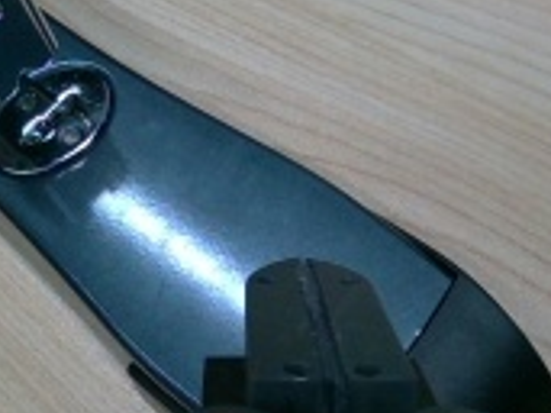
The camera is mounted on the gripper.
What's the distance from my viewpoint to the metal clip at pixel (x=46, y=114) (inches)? Depth: 5.5 in.
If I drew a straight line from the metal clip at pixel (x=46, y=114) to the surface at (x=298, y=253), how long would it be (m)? 0.059 m
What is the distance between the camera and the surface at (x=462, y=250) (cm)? I'd estimate 13.6 cm.
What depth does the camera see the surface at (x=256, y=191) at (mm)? The surface at (x=256, y=191) sits about 131 mm away.
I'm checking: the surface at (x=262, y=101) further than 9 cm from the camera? yes
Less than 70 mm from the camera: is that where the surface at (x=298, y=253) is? no
